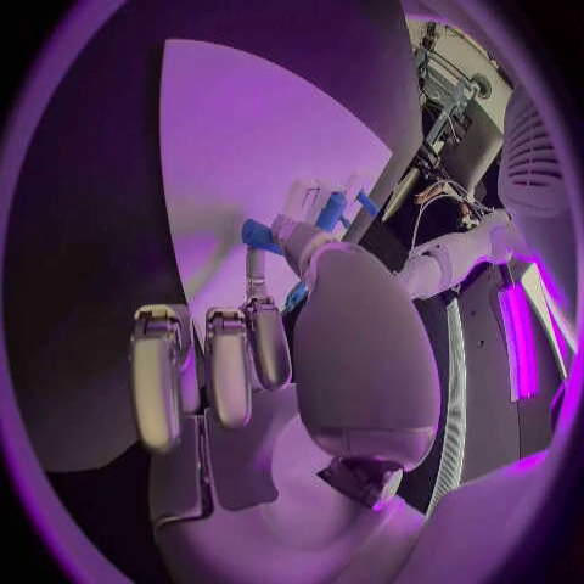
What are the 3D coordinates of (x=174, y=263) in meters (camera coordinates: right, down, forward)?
(-0.080, -0.016, 0.100)

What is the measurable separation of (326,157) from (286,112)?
68 millimetres

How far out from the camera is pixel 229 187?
0.092 meters

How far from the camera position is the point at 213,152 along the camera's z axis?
70 mm

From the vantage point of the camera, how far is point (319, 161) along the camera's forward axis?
5.20 inches

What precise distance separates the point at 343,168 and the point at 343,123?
0.179 ft

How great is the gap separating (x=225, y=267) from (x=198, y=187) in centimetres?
7.0

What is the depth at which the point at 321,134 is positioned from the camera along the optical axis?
0.110m

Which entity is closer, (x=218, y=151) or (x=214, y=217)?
(x=218, y=151)

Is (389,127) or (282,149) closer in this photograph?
(282,149)

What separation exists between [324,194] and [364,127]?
8.5cm

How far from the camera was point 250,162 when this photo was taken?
3.53 inches

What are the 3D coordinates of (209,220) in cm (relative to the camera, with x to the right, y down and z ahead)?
(-5.1, -3.7, 9.7)

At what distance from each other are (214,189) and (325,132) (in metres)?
0.097

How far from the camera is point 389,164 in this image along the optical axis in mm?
284

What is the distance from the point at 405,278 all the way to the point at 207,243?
40.1 cm

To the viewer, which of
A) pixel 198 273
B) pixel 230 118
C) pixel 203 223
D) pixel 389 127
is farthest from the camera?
pixel 389 127

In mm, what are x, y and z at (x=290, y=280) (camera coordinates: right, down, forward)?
(5, -17, 309)

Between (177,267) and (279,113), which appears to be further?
(177,267)

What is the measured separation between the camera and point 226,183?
0.290 feet

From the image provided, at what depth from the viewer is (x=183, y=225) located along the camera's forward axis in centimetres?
8.4

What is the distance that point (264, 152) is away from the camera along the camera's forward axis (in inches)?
3.60

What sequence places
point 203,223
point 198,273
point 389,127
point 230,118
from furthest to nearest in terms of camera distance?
point 389,127, point 198,273, point 203,223, point 230,118
